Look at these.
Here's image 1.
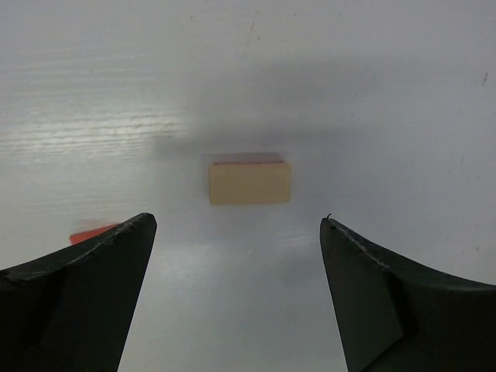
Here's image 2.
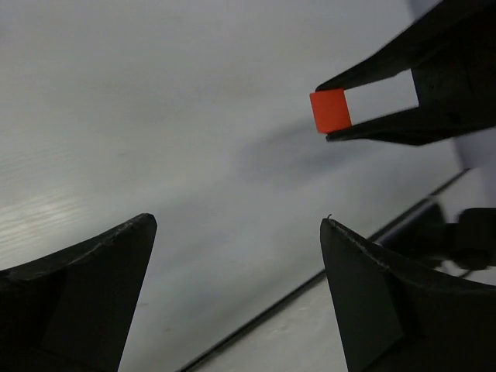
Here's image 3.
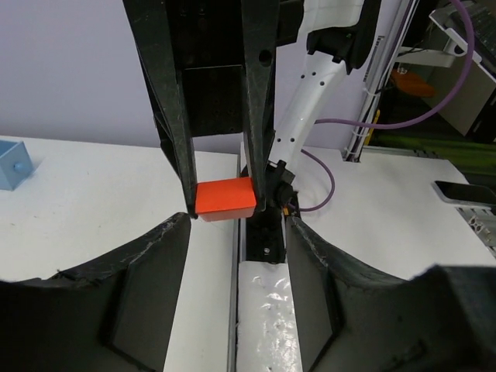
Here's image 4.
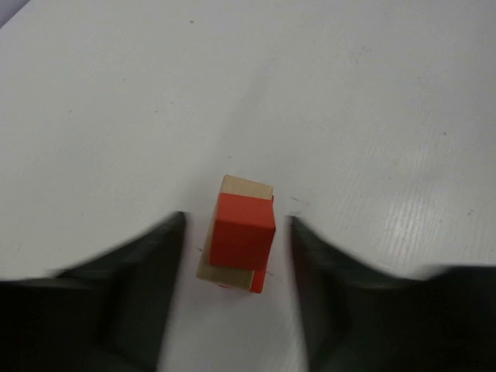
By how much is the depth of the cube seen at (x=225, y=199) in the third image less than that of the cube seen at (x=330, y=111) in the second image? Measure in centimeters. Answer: 5.9
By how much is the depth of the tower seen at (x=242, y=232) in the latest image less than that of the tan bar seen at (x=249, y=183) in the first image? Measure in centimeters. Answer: 7.3
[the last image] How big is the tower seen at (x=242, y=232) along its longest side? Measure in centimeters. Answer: 5.8
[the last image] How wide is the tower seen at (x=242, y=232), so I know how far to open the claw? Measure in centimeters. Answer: 3.1
